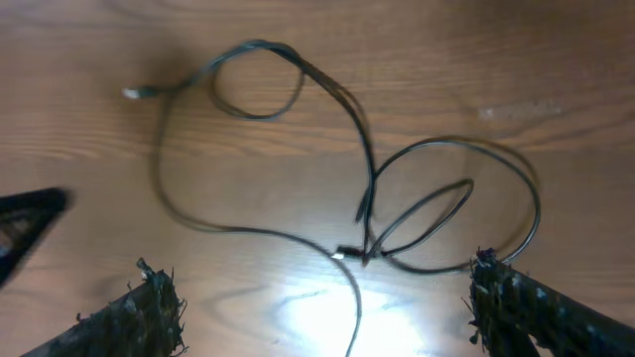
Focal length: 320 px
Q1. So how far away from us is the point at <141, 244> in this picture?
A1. It's roughly 0.500 m from the lens.

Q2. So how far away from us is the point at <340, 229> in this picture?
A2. It's roughly 0.419 m from the lens.

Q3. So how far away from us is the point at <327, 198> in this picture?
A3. It's roughly 0.422 m from the lens.

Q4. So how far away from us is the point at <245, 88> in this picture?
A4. It's roughly 0.450 m from the lens.

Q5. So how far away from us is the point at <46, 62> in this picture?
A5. It's roughly 0.545 m from the lens.

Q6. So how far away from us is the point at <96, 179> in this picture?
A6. It's roughly 0.520 m from the lens.

